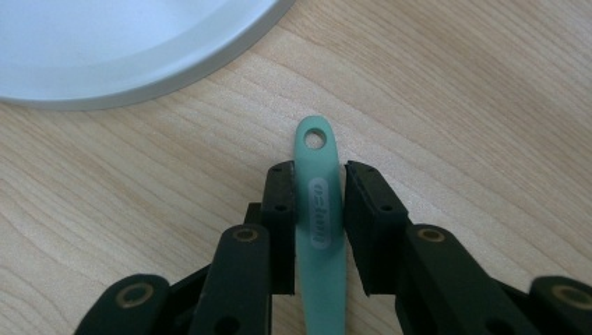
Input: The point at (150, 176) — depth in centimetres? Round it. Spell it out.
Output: eleven centimetres
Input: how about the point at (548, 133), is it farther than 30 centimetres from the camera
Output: no
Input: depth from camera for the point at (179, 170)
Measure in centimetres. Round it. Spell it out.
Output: eleven centimetres
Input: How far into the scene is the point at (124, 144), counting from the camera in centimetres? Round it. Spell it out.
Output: twelve centimetres
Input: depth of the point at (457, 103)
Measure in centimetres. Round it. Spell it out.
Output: twelve centimetres
